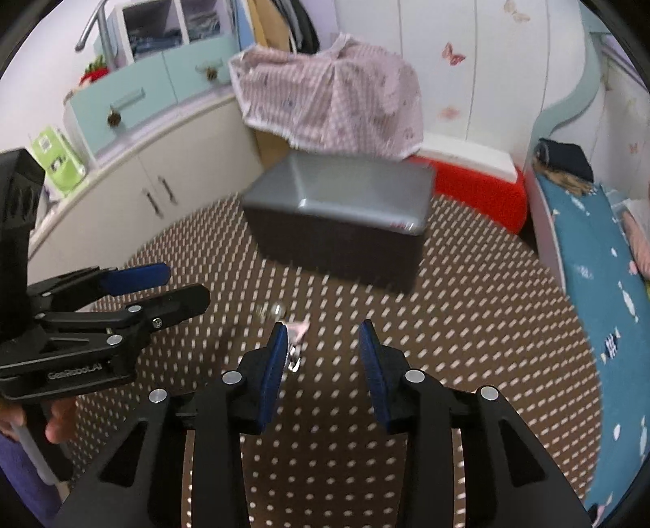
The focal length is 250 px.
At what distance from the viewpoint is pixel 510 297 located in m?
0.170

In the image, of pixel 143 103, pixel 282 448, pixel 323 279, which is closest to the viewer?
pixel 282 448

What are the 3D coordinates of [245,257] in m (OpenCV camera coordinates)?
(-0.074, -0.013, 0.242)

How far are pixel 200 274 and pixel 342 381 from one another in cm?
17.4

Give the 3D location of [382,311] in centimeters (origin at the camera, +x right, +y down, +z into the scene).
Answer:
(4.7, 3.1, 18.5)

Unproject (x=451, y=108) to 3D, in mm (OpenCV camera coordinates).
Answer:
(714, -880, 1018)

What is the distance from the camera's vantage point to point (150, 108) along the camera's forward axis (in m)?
0.589

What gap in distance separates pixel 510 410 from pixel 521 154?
5.120ft

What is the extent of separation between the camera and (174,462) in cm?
4.8

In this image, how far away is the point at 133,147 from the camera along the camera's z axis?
1.804 feet

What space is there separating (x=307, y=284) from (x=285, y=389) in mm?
89

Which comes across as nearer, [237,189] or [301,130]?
[301,130]

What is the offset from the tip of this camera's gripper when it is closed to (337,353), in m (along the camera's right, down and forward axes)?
(0.011, 0.021, 0.039)

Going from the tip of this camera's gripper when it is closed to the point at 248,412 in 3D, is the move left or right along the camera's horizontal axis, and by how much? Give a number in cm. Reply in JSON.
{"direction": "left", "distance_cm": 2.3}

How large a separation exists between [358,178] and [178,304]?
0.152 m

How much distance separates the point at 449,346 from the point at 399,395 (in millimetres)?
109

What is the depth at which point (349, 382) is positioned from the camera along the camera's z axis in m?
0.154

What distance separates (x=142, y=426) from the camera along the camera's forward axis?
0.164 feet

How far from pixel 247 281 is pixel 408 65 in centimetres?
130.4

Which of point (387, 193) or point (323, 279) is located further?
point (323, 279)

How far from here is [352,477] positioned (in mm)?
112

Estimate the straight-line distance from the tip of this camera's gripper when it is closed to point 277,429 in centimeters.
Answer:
7.2

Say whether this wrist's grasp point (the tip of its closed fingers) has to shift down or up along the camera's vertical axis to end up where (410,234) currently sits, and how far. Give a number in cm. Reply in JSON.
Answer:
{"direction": "up", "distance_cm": 5.8}

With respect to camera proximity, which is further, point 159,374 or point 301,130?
point 301,130

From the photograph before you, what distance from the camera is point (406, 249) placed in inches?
6.01

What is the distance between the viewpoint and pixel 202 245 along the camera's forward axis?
0.264 metres

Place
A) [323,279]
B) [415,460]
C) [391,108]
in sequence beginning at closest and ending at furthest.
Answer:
[415,460] < [323,279] < [391,108]
